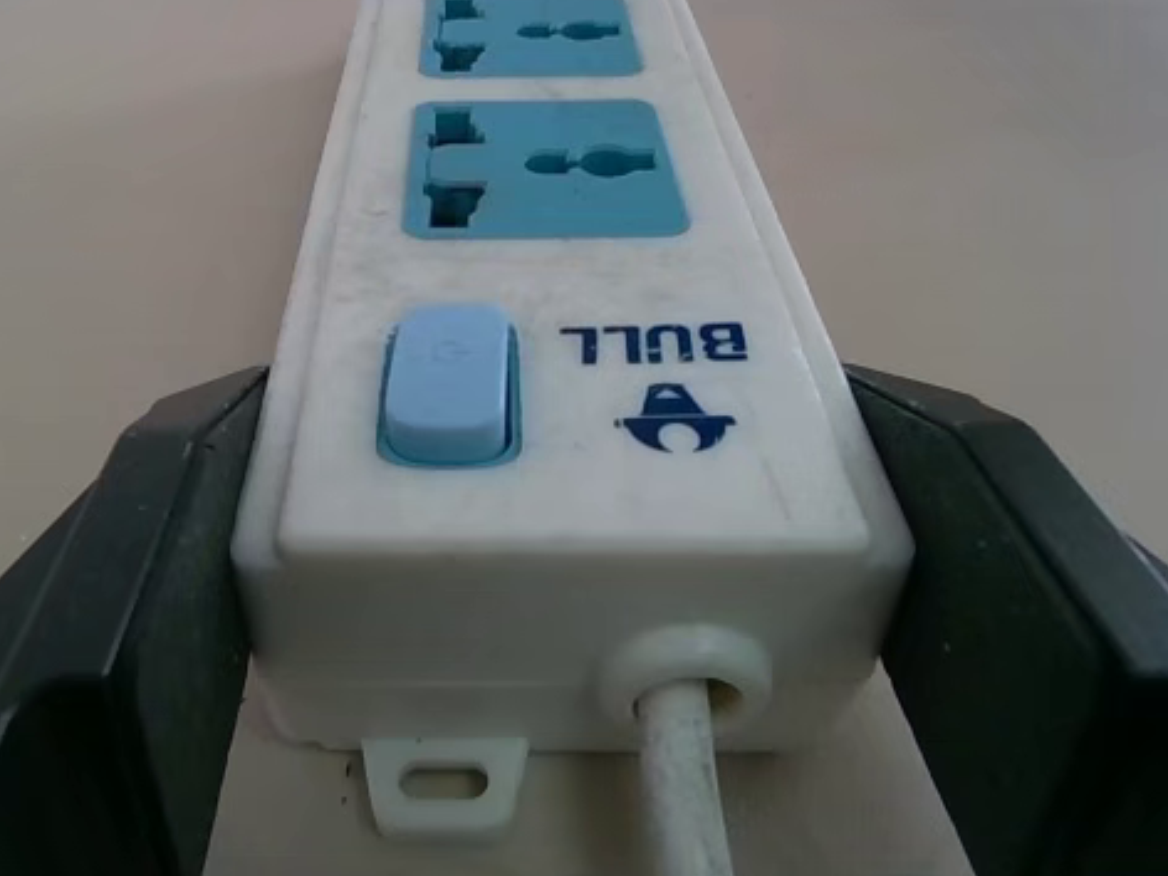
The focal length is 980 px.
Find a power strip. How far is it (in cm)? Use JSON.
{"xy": [567, 476], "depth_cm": 8.3}
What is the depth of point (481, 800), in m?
0.09
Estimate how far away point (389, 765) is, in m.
0.09
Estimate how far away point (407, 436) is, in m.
0.08
